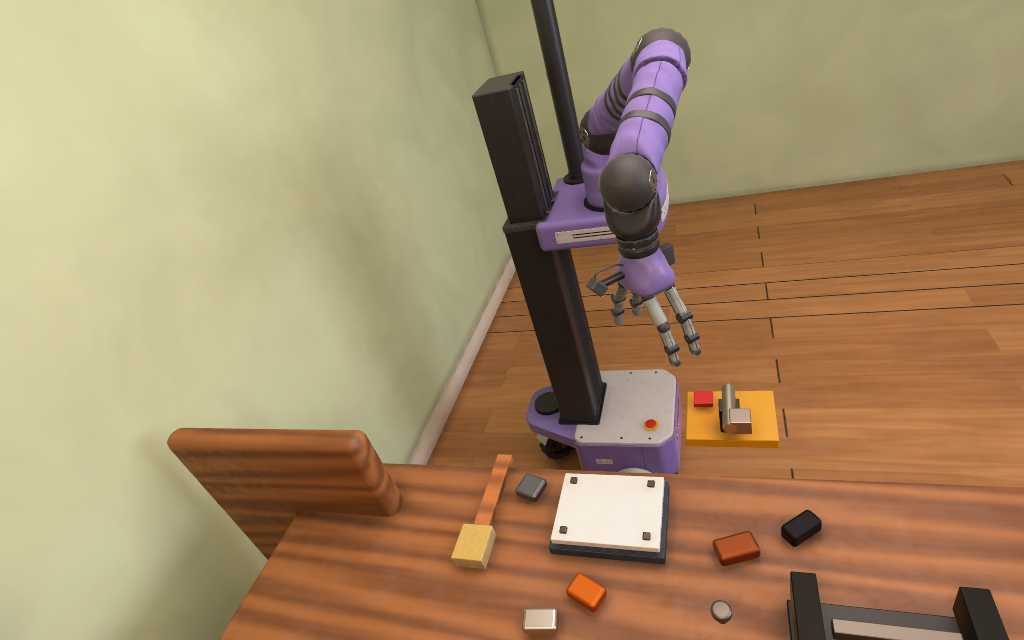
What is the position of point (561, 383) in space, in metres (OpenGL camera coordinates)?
(0.152, -0.195, -1.767)

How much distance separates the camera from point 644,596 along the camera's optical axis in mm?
832

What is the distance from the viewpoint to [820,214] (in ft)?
9.54

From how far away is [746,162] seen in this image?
3163mm

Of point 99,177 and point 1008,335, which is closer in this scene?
point 99,177

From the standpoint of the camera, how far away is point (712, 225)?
3101 mm

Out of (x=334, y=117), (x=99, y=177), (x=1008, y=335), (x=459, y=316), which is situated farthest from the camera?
(x=459, y=316)

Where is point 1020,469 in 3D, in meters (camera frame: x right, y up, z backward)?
(1.421, -0.418, -1.608)

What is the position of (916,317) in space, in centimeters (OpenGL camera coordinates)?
(152.7, 0.9, -217.2)

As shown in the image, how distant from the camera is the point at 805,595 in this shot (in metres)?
0.71

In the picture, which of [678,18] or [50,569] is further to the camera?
[678,18]

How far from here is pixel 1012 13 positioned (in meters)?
2.49

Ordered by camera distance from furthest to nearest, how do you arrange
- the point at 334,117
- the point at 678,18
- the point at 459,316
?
1. the point at 678,18
2. the point at 459,316
3. the point at 334,117

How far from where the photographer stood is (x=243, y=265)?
1479 millimetres

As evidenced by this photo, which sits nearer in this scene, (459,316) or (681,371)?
(681,371)

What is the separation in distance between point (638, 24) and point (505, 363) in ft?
5.99

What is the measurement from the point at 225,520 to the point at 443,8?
2332mm

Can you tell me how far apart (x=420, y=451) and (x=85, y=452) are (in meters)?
1.22

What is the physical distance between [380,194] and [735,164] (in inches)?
81.78

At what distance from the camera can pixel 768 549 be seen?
0.84 meters

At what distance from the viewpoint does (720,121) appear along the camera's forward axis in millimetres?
3068

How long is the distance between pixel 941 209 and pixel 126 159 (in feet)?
10.39

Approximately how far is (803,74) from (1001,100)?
88.6 cm
